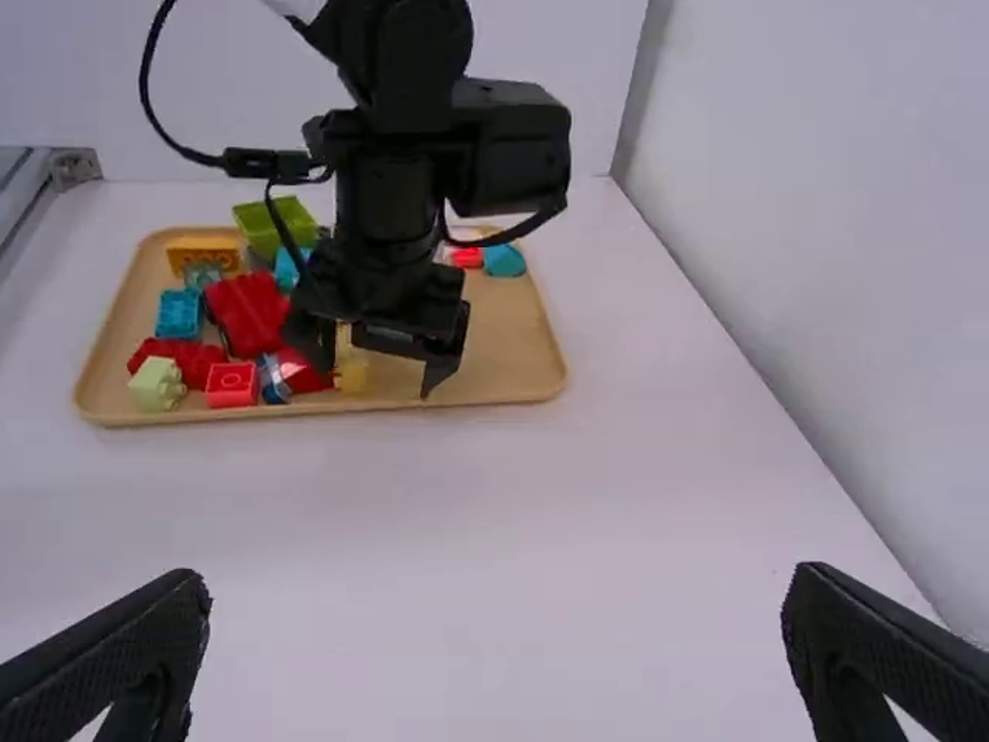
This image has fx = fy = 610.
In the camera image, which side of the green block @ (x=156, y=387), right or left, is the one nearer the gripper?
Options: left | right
right
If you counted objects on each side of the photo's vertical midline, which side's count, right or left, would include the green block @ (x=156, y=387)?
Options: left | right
left
